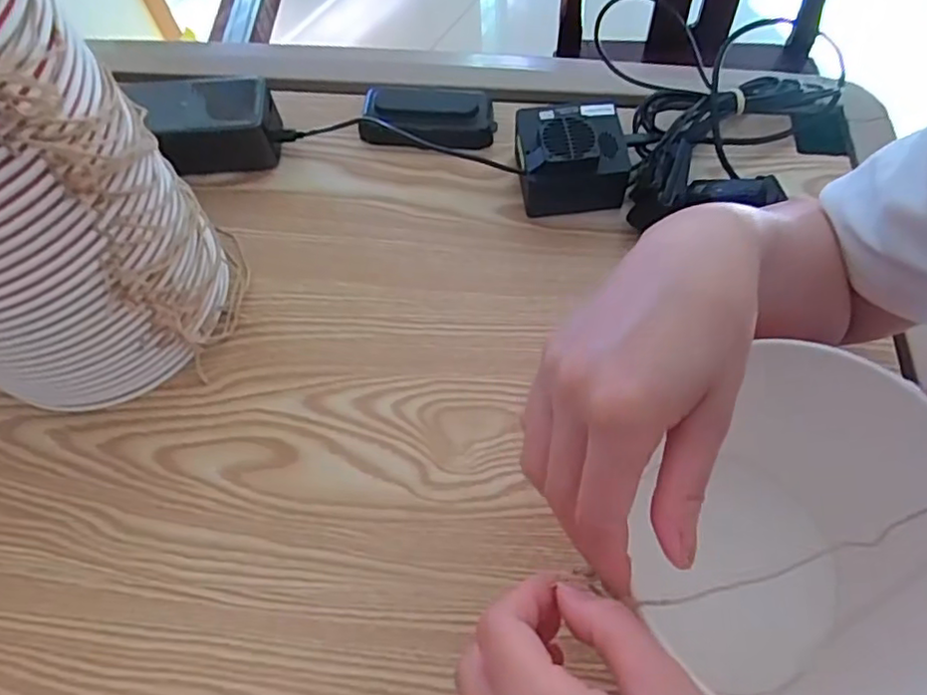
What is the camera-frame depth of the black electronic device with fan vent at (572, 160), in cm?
49.1
